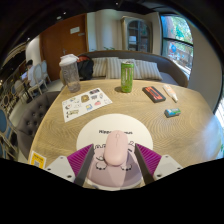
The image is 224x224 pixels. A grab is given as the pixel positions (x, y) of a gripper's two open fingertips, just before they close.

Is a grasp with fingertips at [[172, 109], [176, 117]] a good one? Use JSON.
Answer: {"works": true}

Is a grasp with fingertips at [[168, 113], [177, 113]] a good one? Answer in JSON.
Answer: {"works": false, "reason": "too_narrow"}

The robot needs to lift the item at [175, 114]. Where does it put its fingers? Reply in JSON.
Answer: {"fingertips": [[169, 107], [175, 120]]}

